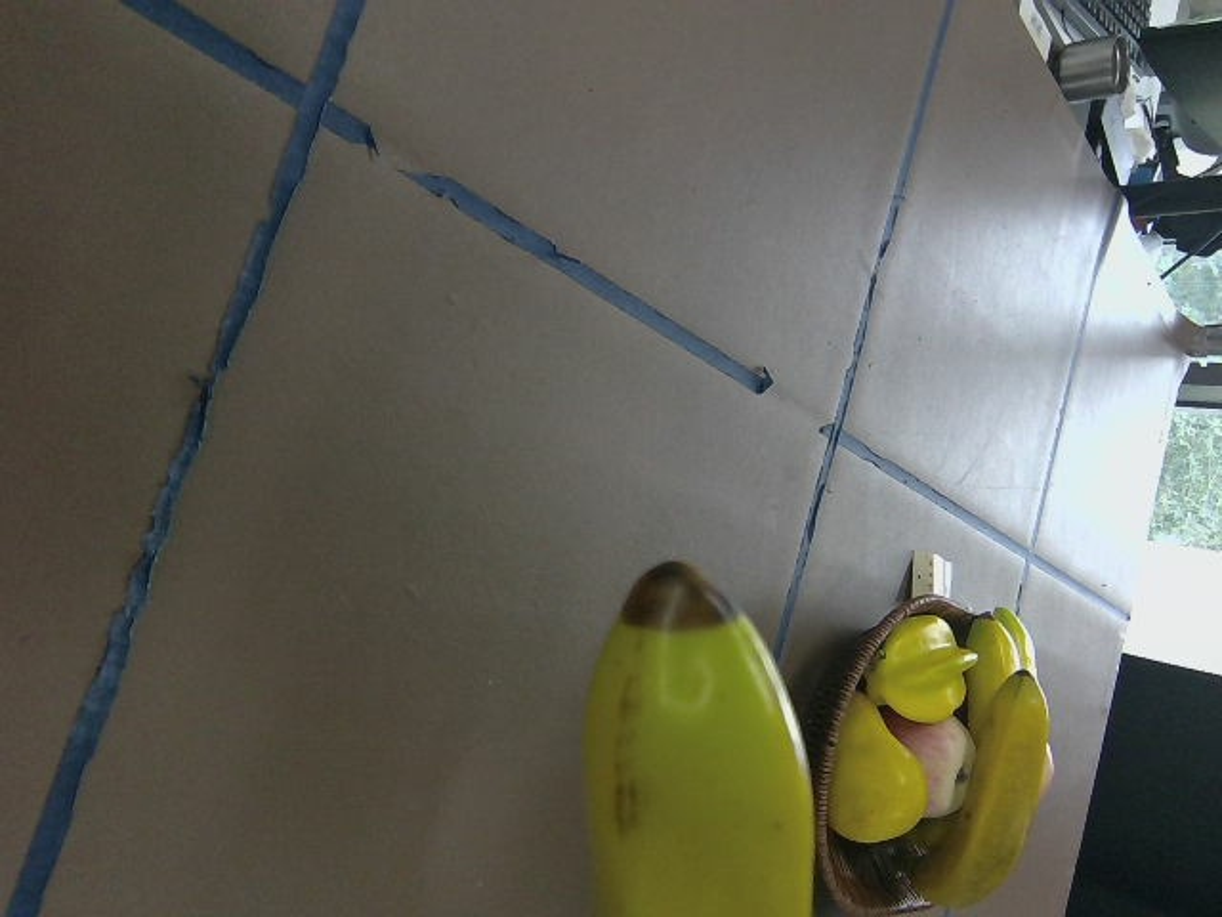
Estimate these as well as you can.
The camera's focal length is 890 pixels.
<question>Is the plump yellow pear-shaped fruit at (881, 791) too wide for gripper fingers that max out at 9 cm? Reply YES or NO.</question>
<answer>NO</answer>
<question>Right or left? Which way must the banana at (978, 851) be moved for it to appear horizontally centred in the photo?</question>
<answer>left</answer>
